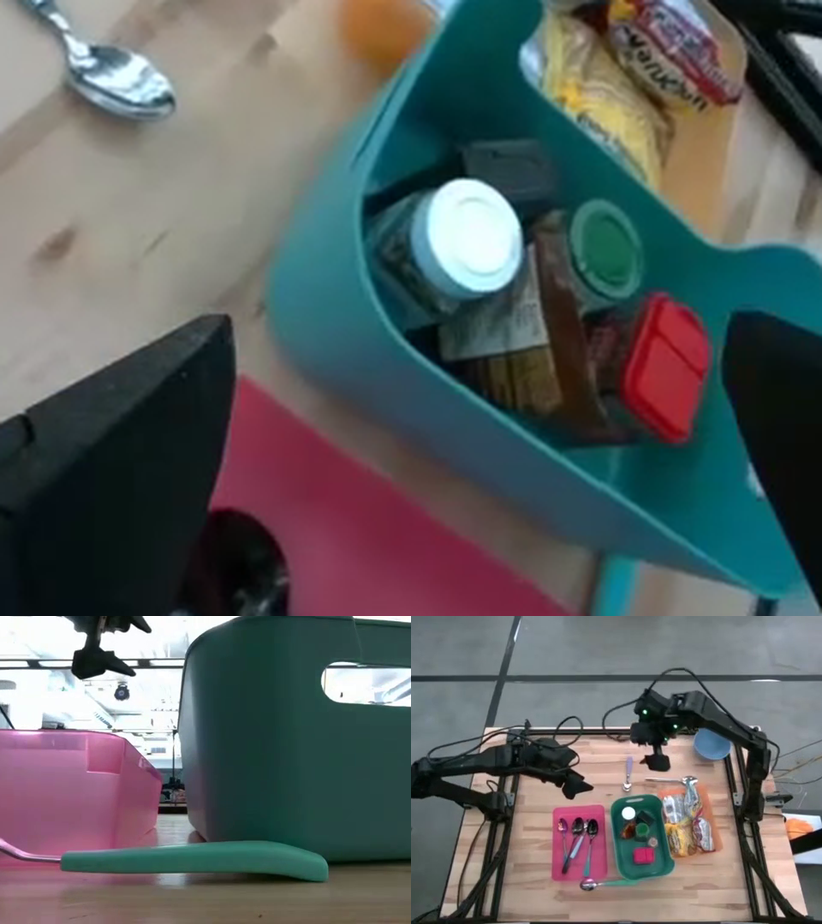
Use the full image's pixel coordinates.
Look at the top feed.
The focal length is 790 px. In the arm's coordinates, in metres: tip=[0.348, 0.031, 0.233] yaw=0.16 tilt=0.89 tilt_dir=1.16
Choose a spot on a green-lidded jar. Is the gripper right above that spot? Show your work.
Green-lidded jar: at (606, 249)
Where the gripper would land: (86, 448)
Gap right in the image ~ 0.181 m
Gap up in the image ~ 0.084 m
Image right, in the arm's axes = (cos(yaw), sin(yaw)) = (cos(0.16), sin(0.16)) = (0.987, 0.159)
Image up, in the arm's axes = (-sin(yaw), cos(yaw)) = (-0.159, 0.987)
Move = gap right * image right + gap up * image up = 0.181 * (0.987, 0.159) + 0.084 * (-0.159, 0.987) = (0.165, 0.112) m
Target = tip + move = (0.348, 0.031) + (0.165, 0.112) = (0.513, 0.143) m
Length of the move = sqrt(0.165**2 + 0.112**2) = 0.199 m
Lined up (within 0.02 m)? 0.199 >= 0.02, so no
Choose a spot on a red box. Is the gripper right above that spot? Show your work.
Red box: at (662, 366)
Where the gripper would land: (86, 448)
Gap right in the image ~ 0.241 m
Gap up in the image ~ 0.043 m
Image right, in the arm's axes = (cos(yaw), sin(yaw)) = (cos(0.16), sin(0.16)) = (0.987, 0.159)
Image up, in the arm's axes = (-sin(yaw), cos(yaw)) = (-0.159, 0.987)
Move = gap right * image right + gap up * image up = 0.241 * (0.987, 0.159) + 0.043 * (-0.159, 0.987) = (0.231, 0.081) m
Target = tip + move = (0.348, 0.031) + (0.231, 0.081) = (0.579, 0.112) m
Length of the move = sqrt(0.231**2 + 0.081**2) = 0.245 m
Lined up (within 0.02 m)? 0.245 >= 0.02, so no
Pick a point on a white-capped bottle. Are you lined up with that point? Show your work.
White-capped bottle: at (475, 237)
Where the gripper would land: (86, 448)
Gap right in the image ~ 0.108 m
Gap up in the image ~ 0.076 m
Image right, in the arm's axes = (cos(yaw), sin(yaw)) = (cos(0.16), sin(0.16)) = (0.987, 0.159)
Image up, in the arm's axes = (-sin(yaw), cos(yaw)) = (-0.159, 0.987)
Move = gap right * image right + gap up * image up = 0.108 * (0.987, 0.159) + 0.076 * (-0.159, 0.987) = (0.095, 0.092) m
Target = tip + move = (0.348, 0.031) + (0.095, 0.092) = (0.443, 0.123) m
Length of the move = sqrt(0.095**2 + 0.092**2) = 0.132 m
Lined up (within 0.02 m)? 0.132 >= 0.02, so no
